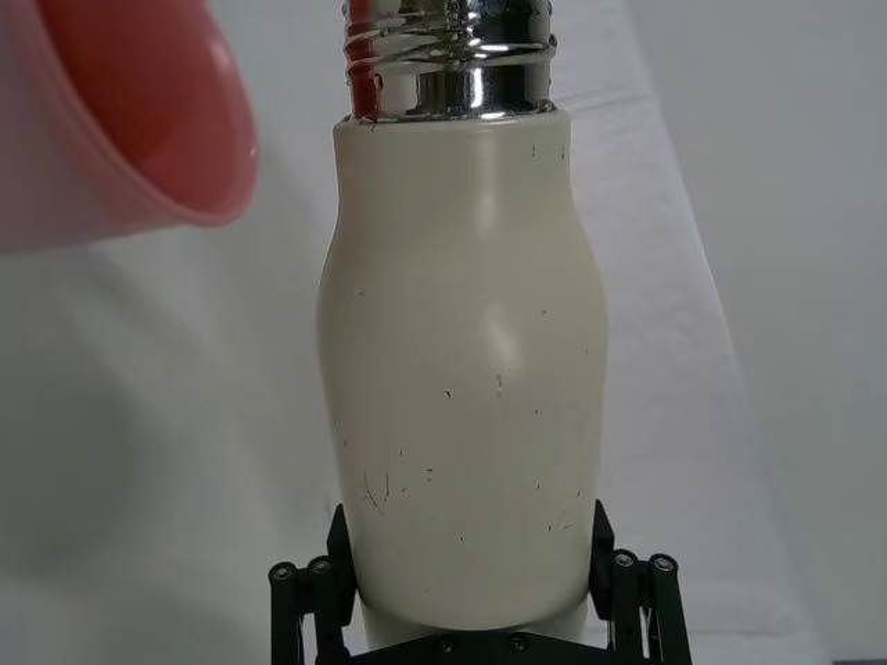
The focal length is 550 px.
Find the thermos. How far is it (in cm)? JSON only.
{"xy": [463, 373], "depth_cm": 10.8}
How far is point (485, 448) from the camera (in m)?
0.115
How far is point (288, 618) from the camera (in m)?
0.136
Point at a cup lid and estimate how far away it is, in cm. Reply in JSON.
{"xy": [118, 118], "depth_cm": 14.7}
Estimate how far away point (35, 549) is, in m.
0.153
